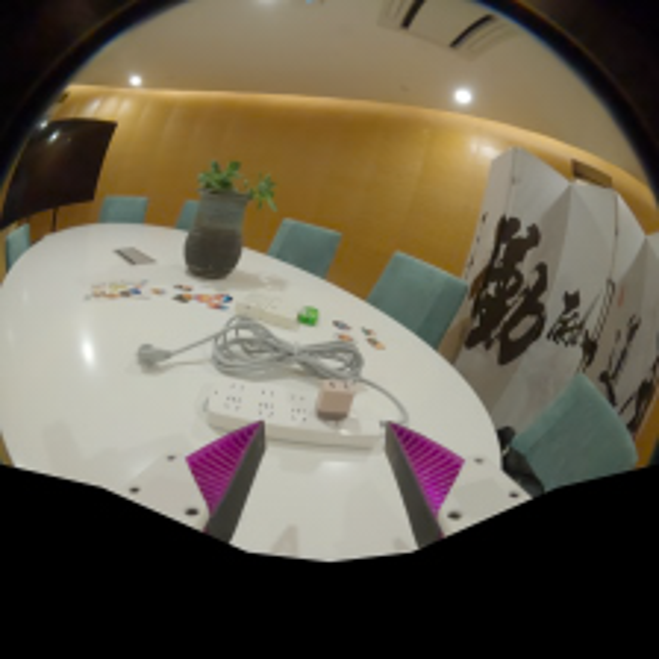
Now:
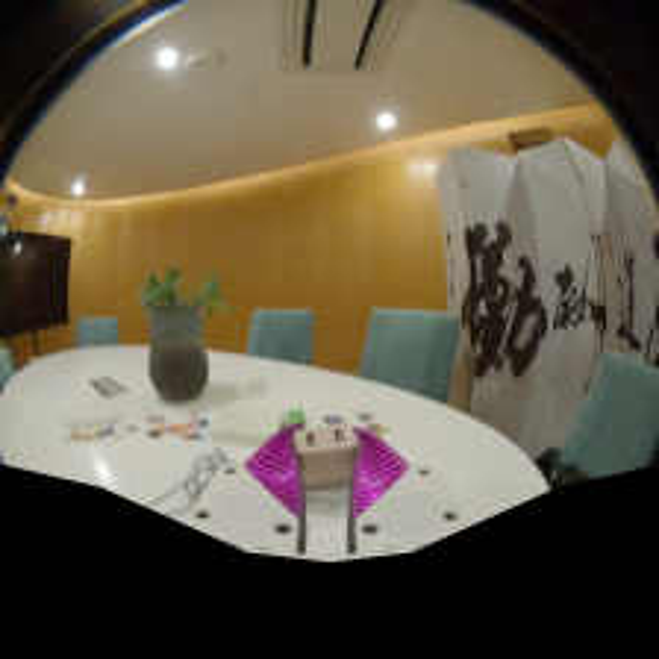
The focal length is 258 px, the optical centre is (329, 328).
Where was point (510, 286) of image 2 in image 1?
[522, 282]
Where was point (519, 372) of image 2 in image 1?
[504, 360]
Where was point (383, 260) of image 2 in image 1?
[418, 213]
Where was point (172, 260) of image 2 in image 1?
[213, 154]
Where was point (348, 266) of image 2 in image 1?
[383, 206]
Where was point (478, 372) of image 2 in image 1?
[468, 342]
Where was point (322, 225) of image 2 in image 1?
[371, 161]
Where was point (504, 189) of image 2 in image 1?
[548, 201]
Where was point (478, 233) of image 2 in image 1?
[511, 225]
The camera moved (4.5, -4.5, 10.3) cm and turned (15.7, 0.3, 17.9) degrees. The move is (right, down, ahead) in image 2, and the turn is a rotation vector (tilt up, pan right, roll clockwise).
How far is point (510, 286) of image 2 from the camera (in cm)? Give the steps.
In image 1: (522, 282)
Lens distortion: too large to triangulate
Estimated depth ≈ 100.3 cm
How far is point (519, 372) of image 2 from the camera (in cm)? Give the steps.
In image 1: (504, 360)
Lens distortion: too large to triangulate
Estimated depth ≈ 106.2 cm
